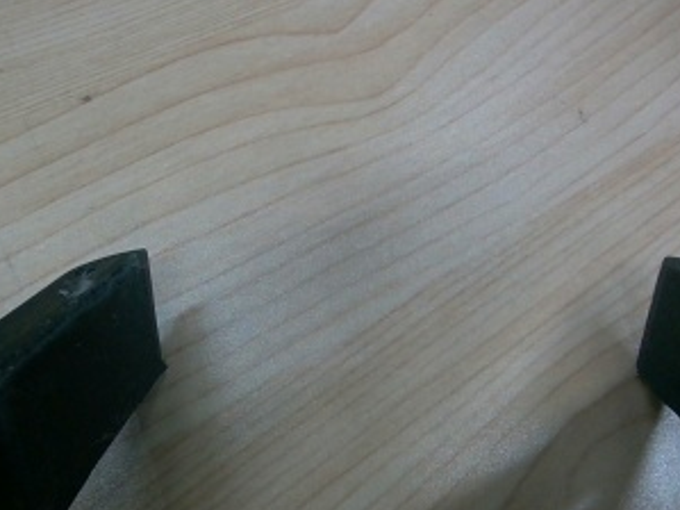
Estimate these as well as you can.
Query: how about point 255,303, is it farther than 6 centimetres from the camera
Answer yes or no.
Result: yes
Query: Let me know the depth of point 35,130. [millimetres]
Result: 120 millimetres
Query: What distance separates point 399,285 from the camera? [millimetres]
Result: 102 millimetres
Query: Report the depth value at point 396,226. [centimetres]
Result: 10.8 centimetres
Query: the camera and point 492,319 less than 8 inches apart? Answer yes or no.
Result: yes
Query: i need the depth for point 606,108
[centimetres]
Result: 12.1 centimetres
